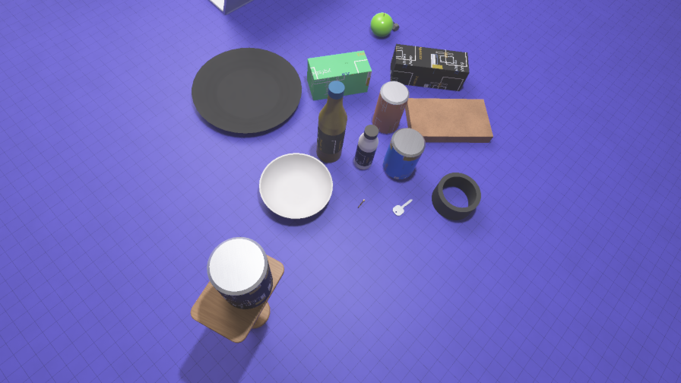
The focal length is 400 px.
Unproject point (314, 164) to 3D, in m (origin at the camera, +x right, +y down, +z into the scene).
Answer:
(-0.059, -0.061, 0.897)

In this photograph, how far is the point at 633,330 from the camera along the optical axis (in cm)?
82.0

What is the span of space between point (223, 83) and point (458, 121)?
595mm

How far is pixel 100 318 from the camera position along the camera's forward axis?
740mm

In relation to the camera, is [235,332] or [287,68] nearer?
[235,332]

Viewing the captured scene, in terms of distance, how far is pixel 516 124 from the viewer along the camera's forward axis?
102.8 cm

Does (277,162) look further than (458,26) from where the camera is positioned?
No

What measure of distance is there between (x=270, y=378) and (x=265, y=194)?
36.2 centimetres

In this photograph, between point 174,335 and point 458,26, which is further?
point 458,26

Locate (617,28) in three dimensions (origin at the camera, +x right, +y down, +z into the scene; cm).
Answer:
(85.9, -50.6, 122.7)

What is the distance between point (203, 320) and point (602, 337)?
77.9 centimetres

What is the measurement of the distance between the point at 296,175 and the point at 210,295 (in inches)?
15.30

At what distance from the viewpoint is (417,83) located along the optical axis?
1045mm

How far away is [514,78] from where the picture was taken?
43.19 inches

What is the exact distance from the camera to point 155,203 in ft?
2.782

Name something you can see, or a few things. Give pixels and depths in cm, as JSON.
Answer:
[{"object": "box", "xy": [449, 120], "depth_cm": 97.9}, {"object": "can", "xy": [240, 272], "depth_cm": 48.4}, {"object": "bowl", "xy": [296, 185], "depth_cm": 89.1}]

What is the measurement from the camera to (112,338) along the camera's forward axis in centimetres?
72.8

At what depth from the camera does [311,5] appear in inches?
45.32
